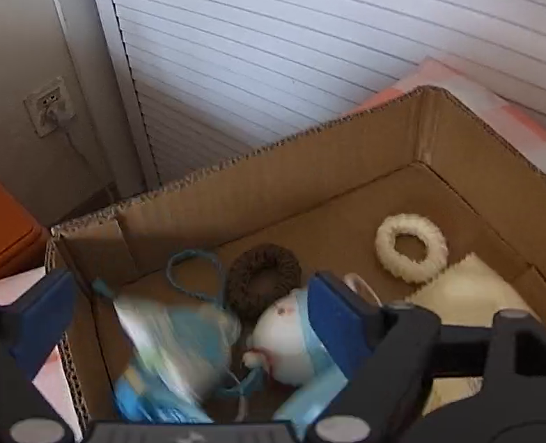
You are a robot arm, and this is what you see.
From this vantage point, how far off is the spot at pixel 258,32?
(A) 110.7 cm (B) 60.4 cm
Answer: (B)
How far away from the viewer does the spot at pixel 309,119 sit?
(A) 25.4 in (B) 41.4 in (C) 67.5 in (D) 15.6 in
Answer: (A)
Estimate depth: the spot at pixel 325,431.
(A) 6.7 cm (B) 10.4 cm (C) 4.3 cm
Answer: (A)
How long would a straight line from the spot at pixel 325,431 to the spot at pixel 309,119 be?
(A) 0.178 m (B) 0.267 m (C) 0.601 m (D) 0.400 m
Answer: (C)
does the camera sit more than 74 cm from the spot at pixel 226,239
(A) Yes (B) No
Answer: (B)
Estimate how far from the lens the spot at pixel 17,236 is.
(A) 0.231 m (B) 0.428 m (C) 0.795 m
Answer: (B)
